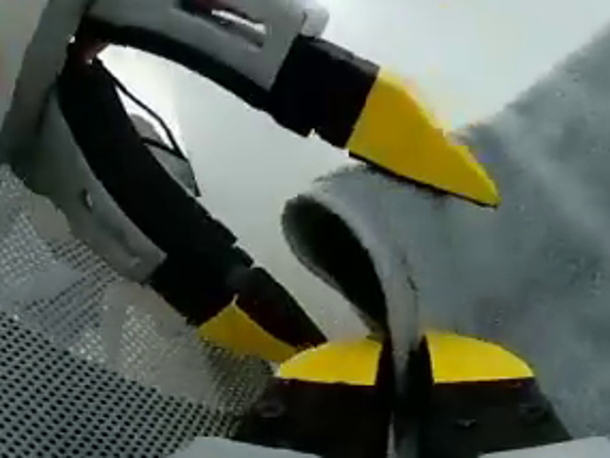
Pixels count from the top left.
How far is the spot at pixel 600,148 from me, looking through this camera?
about 16.5 centimeters

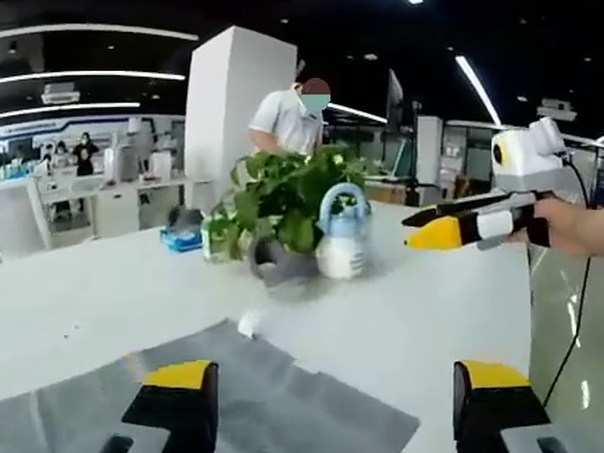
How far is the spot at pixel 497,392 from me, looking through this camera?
about 7.0 centimeters

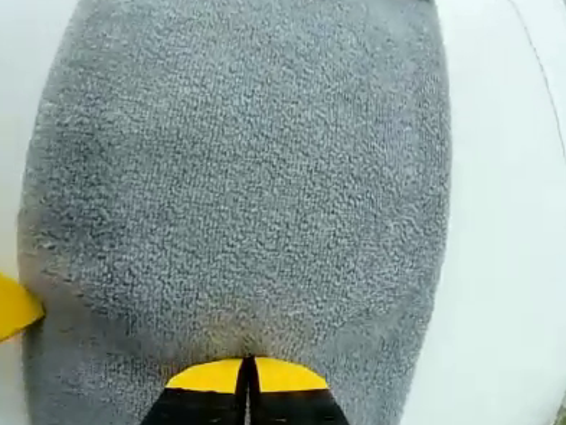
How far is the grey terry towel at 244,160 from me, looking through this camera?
about 12.1 centimeters

